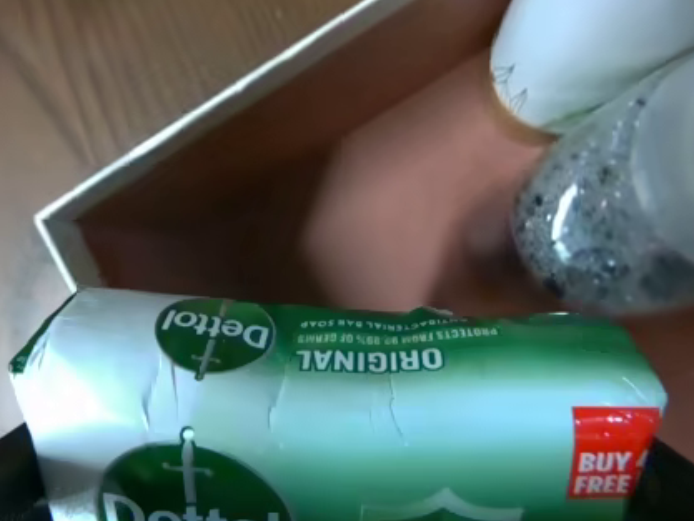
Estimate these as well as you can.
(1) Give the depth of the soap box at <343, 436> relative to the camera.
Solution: about 2.6 in
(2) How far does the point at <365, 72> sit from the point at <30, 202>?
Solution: about 6.1 in
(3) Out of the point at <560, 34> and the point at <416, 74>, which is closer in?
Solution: the point at <560, 34>
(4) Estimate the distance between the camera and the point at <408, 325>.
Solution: about 3.1 in
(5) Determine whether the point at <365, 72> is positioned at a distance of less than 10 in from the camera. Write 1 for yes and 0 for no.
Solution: 1
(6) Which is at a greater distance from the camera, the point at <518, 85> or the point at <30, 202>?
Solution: the point at <30, 202>
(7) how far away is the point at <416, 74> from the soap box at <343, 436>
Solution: about 5.9 in
